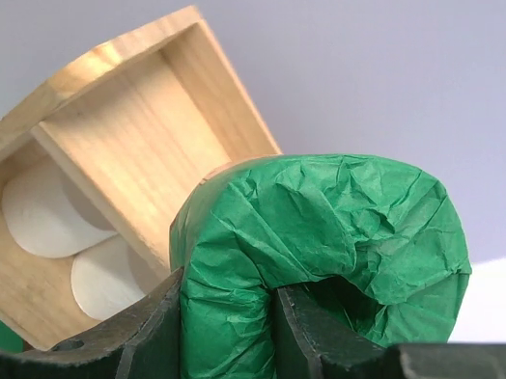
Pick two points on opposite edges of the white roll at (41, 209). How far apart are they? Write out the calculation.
Physical size ≈ 10.4 cm
Opposite edges: (13, 178), (79, 251)
Apparent size = √((79 - 13)² + (251 - 178)²) = 98 px
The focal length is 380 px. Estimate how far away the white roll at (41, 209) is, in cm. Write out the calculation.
Depth = focal length · physical size / apparent size = 380 · 10.4 / 98 = 40.3 cm
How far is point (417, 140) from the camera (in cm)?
47.5
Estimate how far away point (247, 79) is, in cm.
47.9
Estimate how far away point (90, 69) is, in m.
0.218
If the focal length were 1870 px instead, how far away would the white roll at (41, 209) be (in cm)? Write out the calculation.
Depth = focal length · physical size / apparent size = 1870 · 10.4 / 98 = 198.4 cm
